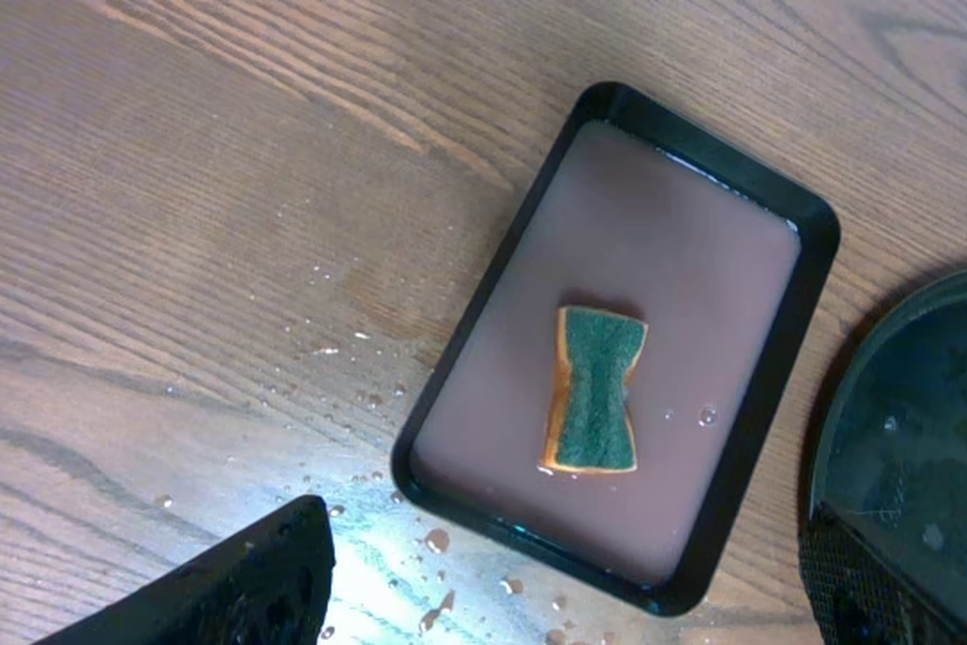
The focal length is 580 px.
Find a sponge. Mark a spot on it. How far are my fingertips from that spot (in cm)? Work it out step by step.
Where the fingertips would meet: at (562, 529), depth ≈ 9.5 cm
Sponge: at (590, 447), depth ≈ 33.8 cm
Ahead = object depth - fingertip depth = 33.8 - 9.5 = 24.3 cm
Right of the fingertips ≈ 1.3 cm
Down from the fingertips ≈ 3.8 cm
Straight-line distance = sqrt(ahead^2 + right^2 + down^2) = sqrt(24.3^2 + 1.3^2 + 3.8^2) = 24.6 cm
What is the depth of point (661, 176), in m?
0.385
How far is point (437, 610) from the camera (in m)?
0.323
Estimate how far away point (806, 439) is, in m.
0.381
